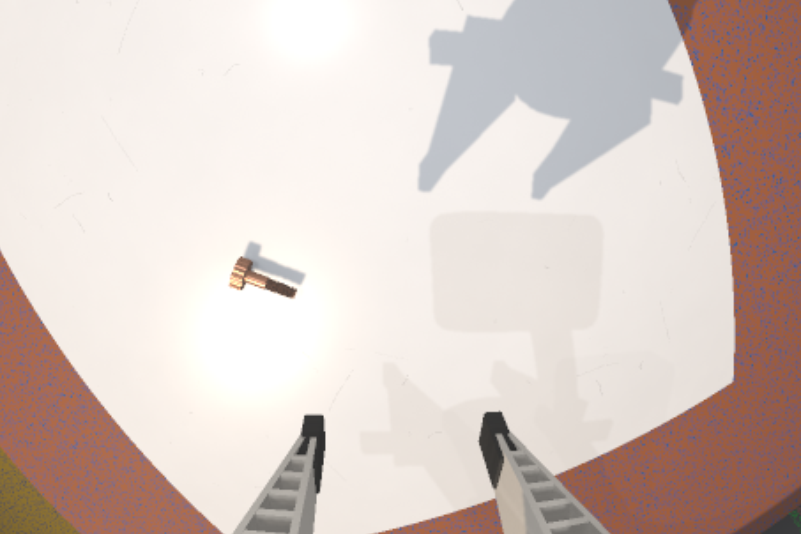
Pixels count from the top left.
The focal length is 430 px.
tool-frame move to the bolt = Left 2.3 inches; up 0.5 inches; forward 3.2 inches.
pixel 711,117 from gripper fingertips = 8.0 inches.
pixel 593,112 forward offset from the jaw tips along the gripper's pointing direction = 3.3 inches.
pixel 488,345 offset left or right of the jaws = Right 1.9 inches.
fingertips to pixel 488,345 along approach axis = 3.4 inches.
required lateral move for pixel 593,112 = Right.
